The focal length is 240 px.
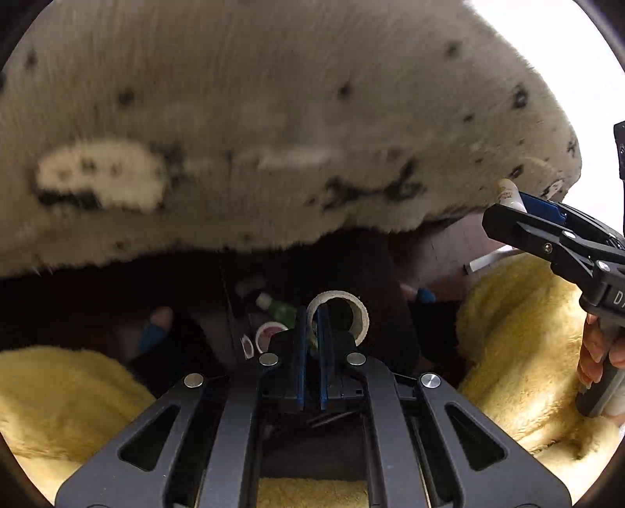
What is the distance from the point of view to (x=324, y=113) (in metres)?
0.104

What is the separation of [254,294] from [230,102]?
0.381 meters

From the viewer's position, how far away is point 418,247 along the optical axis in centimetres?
61.4

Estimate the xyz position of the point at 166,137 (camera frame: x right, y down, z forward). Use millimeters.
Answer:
(-68, -53, 87)

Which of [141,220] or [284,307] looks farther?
[284,307]

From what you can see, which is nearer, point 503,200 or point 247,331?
point 503,200

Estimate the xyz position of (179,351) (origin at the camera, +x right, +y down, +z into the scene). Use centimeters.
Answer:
(-20.3, 15.1, 30.1)

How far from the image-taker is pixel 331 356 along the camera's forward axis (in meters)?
0.081

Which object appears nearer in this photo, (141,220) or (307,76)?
(307,76)

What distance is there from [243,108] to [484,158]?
7.96 inches

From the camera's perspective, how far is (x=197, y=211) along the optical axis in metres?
0.141

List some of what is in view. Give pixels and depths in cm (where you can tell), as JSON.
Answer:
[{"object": "round lid", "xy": [267, 335]}, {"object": "dark bin", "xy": [352, 274]}, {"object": "yellow fluffy rug", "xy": [519, 331]}, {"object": "green bottle", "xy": [280, 310], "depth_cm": 42.9}, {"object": "white tape roll", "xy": [343, 312]}]

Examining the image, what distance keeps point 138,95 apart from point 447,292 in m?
0.717

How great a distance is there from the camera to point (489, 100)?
106mm

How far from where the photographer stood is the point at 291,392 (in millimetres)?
66

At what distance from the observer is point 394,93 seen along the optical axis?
98mm

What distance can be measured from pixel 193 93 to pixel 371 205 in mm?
156

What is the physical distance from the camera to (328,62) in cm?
7.8
